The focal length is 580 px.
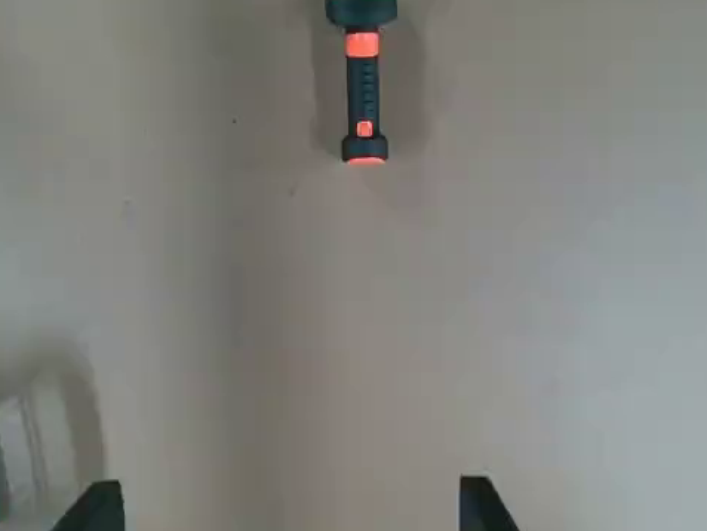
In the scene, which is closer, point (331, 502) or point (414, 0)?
point (414, 0)

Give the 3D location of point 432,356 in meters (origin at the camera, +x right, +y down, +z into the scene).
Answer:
(0.092, 0.107, 0.677)

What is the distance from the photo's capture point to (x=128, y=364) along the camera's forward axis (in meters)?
0.675

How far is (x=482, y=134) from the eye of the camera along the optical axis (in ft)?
2.108

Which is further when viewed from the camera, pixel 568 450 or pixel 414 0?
pixel 568 450

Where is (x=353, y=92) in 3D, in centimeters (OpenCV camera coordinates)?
(0.0, -17.2, 57.7)

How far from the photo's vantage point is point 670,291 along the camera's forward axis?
0.667 m

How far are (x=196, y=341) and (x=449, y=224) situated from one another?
1.068 ft

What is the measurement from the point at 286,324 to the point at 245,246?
102mm

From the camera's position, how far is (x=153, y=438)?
68.8 cm

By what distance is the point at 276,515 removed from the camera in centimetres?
70.2

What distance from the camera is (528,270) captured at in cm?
66.3

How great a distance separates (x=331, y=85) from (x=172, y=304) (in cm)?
31.0

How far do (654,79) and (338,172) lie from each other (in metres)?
0.354

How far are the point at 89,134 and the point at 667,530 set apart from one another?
2.740 ft

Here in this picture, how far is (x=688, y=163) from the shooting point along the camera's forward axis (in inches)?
25.43

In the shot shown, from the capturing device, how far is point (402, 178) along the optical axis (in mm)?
650

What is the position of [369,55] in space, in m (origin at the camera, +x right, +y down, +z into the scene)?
(0.015, -0.205, 0.567)

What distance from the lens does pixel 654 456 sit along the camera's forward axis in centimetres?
69.5

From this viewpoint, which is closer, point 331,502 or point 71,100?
point 71,100

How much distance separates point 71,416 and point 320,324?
329mm
